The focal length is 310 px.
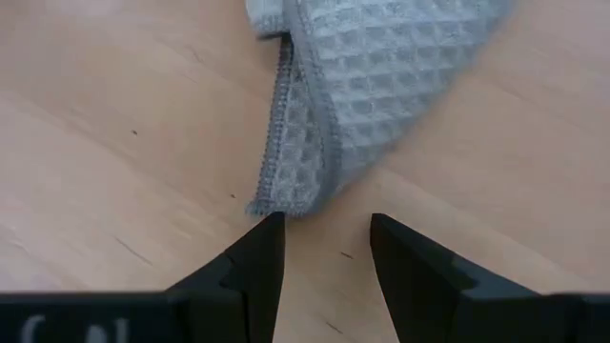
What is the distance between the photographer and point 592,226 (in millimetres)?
105

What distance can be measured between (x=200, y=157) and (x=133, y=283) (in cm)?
5.3

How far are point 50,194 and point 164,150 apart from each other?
1.96 inches

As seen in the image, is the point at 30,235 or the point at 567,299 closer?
the point at 567,299

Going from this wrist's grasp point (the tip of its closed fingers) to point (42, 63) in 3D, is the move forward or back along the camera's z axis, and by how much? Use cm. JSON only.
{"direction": "forward", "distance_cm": 2.0}

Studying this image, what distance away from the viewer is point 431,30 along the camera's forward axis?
101 millimetres

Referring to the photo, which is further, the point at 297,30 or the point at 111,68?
the point at 111,68

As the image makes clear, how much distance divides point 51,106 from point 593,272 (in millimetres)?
211

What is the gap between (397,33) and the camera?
0.100 metres

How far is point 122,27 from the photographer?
0.128 meters

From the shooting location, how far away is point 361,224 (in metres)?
0.111

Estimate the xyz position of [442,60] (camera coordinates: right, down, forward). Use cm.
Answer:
(4.5, -3.7, 10.3)

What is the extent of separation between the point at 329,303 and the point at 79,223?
0.100 meters

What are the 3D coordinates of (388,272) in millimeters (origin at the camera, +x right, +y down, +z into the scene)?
(24, 29, 89)

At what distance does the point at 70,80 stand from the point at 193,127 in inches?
2.28

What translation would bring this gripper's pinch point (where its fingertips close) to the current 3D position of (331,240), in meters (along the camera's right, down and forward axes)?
(-0.002, 0.006, 0.002)

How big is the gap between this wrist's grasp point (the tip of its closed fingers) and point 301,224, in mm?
13

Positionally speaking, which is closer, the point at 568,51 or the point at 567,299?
the point at 567,299

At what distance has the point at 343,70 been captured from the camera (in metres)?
0.099

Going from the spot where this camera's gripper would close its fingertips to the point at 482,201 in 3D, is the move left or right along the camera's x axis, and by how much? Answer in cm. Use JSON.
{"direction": "right", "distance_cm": 5.1}

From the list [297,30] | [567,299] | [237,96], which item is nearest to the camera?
[567,299]

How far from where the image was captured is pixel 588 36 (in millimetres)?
112

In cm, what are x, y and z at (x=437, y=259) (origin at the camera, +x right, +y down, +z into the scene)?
(3.0, 2.0, 7.1)

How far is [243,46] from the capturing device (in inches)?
4.83

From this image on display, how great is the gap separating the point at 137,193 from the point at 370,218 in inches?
3.47

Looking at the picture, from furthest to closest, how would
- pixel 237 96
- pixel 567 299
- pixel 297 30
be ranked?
1. pixel 237 96
2. pixel 297 30
3. pixel 567 299

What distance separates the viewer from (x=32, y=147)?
0.411ft
